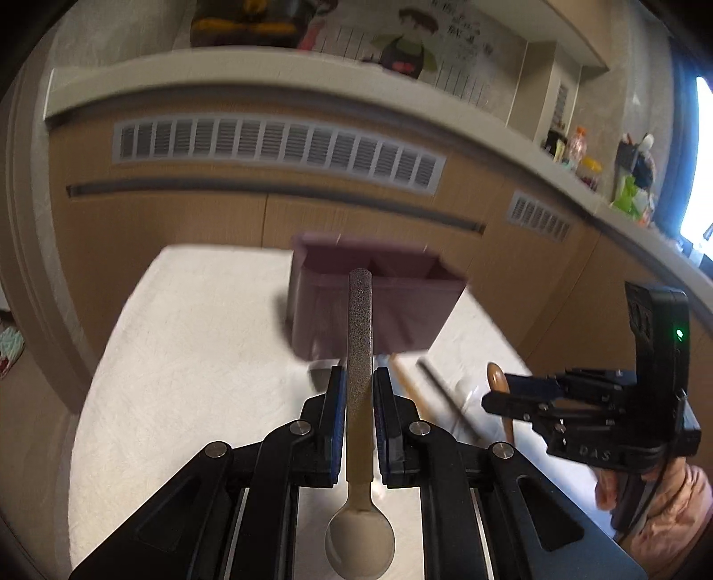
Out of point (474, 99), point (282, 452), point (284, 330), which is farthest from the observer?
point (474, 99)

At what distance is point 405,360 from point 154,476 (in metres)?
0.290

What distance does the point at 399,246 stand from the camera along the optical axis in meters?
0.325

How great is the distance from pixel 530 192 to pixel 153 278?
2.418ft

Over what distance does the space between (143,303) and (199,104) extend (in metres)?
0.302

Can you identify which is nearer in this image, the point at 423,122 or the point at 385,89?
the point at 385,89

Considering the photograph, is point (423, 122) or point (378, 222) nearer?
point (423, 122)

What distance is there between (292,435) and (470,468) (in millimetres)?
54

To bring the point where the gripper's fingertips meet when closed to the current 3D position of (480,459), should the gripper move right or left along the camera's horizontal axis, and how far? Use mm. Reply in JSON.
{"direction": "right", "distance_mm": 36}

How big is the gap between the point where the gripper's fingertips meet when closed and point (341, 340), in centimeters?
14.4

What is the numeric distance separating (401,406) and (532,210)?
0.640 meters

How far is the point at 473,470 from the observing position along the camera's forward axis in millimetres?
63

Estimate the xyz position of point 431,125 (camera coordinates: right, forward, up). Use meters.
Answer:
(0.125, 0.385, 0.300)

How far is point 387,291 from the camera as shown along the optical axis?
0.251 meters

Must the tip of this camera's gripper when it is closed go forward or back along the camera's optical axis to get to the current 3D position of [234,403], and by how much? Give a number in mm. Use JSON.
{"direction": "forward", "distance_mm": 86}

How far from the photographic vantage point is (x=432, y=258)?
0.335 metres

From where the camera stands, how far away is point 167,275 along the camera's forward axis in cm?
32.2

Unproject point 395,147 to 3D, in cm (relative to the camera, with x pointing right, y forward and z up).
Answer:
(6.2, 40.1, 25.5)

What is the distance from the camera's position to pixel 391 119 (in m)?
0.371

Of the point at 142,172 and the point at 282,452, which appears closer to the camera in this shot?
the point at 282,452

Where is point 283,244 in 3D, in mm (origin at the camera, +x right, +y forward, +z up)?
(-131, 464, 100)

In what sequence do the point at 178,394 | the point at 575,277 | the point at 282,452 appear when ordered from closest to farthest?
the point at 282,452 < the point at 178,394 < the point at 575,277

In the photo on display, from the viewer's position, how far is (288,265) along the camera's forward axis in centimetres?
43.0

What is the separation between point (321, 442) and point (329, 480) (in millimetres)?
13

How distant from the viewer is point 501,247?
0.573 meters

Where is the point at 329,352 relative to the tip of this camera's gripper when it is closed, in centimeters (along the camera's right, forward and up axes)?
(-2.9, 14.9, -1.8)

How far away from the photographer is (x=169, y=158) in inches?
12.52
